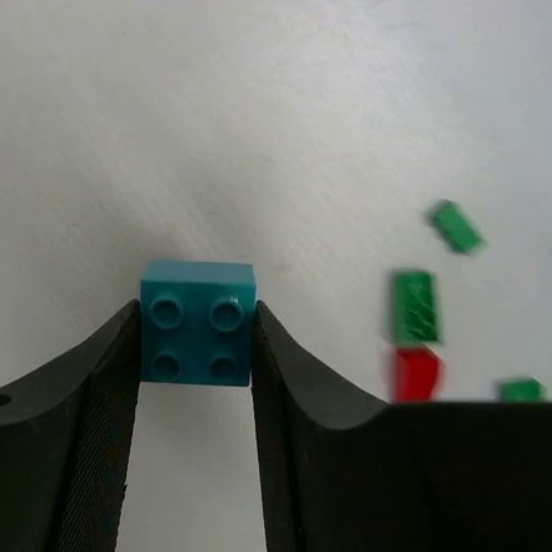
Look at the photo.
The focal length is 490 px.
If the green lego near [416, 326]'s image x-coordinate (increasing rightward) were mistakenly reported using the blue brick near [197, 304]'s, would the value be too small or too large? Answer in JSON. Answer: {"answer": "too small"}
If this image were mirrored top-to-bottom, would the blue brick near [197, 304] then be to the left or right of the green lego near [416, 326]? Answer in JSON. Answer: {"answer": "left"}
If the green lego near [416, 326] were perfectly sharp in this shot, would any blur on the blue brick near [197, 304] come from it being behind the focus or in front of the focus? Answer in JSON. Answer: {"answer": "in front of the focus"}
If the items were listed from top to bottom as they appear in the image, would the green brick near [516, 389] come after the blue brick near [197, 304]? Answer in JSON. Answer: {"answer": "yes"}
Is it correct to say that the green brick near [516, 389] sits nearer to the camera than the blue brick near [197, 304]? Answer in JSON. Answer: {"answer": "no"}
